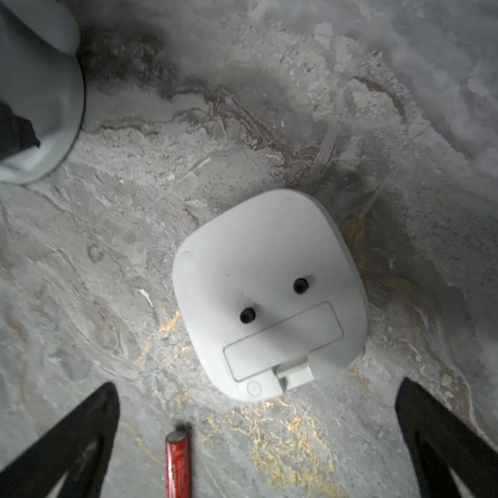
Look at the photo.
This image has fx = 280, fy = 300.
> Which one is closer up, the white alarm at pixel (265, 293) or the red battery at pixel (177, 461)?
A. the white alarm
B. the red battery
A
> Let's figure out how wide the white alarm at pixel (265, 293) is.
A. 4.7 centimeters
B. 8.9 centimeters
B
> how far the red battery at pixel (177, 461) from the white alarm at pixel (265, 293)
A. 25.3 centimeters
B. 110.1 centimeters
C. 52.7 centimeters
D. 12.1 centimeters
D
